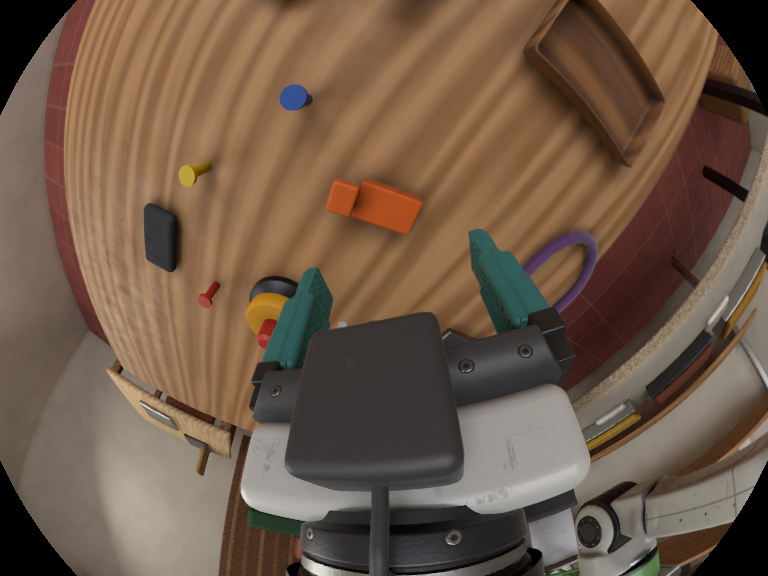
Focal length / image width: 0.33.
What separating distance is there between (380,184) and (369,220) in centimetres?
3.6

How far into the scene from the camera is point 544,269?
290mm

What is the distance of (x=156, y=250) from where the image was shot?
0.793ft

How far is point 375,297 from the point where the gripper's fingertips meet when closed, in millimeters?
162

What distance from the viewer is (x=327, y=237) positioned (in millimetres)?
264

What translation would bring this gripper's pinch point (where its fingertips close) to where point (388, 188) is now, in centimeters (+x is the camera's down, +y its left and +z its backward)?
(-7.7, 0.3, -6.1)

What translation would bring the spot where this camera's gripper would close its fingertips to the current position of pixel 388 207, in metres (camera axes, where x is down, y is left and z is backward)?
(-0.061, 0.003, -0.069)

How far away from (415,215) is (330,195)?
0.265ft

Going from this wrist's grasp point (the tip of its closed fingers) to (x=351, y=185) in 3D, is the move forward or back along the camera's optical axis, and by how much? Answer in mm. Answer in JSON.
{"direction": "forward", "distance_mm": 45}

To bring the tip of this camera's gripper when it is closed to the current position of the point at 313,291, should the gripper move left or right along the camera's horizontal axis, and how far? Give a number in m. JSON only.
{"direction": "left", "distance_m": 0.048}

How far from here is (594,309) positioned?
1.44 m

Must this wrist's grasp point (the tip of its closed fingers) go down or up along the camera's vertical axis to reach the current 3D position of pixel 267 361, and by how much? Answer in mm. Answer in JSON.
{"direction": "down", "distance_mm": 45}

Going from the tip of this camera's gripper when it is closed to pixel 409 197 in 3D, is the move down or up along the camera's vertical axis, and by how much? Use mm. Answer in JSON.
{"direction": "up", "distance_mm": 69}

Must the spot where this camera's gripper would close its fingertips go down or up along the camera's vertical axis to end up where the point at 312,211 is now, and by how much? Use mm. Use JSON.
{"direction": "up", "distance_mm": 65}

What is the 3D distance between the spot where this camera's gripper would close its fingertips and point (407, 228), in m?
0.09

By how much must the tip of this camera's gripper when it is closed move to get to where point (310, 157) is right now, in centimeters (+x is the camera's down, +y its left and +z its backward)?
(-10.9, 7.7, -5.3)

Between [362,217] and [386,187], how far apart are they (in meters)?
0.04

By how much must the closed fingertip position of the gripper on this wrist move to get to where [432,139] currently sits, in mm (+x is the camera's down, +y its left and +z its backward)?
(-122, -37, -44)

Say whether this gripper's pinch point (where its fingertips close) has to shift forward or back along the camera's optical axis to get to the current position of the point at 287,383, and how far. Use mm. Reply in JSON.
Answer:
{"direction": "back", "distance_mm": 81}

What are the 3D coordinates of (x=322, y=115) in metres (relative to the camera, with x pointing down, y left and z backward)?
(-0.154, 0.055, -0.186)
